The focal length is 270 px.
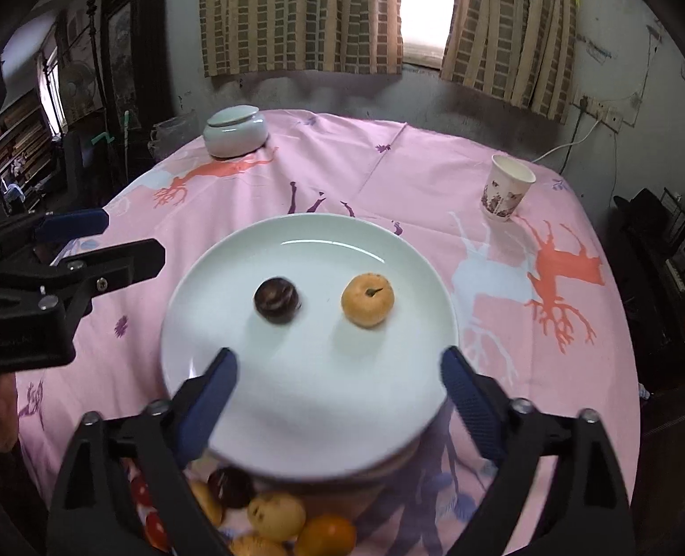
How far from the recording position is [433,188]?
15.68 inches

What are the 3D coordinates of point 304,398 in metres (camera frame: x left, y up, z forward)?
(0.030, -0.095, 0.200)

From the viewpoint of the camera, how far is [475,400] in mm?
77

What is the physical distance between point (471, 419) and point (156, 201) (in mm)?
514

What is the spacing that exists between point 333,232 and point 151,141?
4.389 feet

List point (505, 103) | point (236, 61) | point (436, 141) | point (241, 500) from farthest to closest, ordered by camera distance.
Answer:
point (236, 61) → point (505, 103) → point (436, 141) → point (241, 500)

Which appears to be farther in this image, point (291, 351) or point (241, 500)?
point (291, 351)

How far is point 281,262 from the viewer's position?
285 millimetres

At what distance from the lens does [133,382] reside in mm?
195

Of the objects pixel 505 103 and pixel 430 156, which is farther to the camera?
pixel 505 103

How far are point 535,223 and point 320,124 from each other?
0.49 meters

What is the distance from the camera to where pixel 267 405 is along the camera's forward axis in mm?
194

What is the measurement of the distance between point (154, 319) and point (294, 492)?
0.22 meters

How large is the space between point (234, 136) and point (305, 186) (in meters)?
0.21

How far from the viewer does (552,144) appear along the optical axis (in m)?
0.73

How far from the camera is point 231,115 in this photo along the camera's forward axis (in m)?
0.43

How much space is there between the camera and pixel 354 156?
0.46 m

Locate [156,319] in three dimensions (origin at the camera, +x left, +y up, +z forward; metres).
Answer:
(0.199, -0.045, 0.241)

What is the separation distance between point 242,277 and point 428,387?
0.674 feet

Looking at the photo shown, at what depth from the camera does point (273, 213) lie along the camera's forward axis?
35.2cm

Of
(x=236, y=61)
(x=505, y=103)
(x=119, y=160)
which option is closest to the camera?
(x=505, y=103)

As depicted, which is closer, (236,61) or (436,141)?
(436,141)

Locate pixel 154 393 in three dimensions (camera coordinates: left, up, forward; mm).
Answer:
(172, -106, 190)
